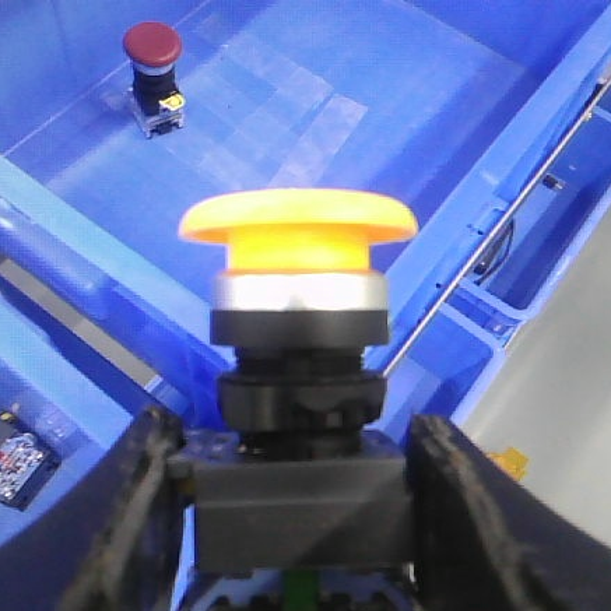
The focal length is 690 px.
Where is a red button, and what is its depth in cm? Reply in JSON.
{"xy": [151, 42], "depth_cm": 47.5}
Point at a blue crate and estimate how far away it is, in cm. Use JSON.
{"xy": [434, 104], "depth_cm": 56.4}
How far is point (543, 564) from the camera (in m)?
0.069
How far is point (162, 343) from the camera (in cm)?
33.3
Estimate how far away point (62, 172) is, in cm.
49.8
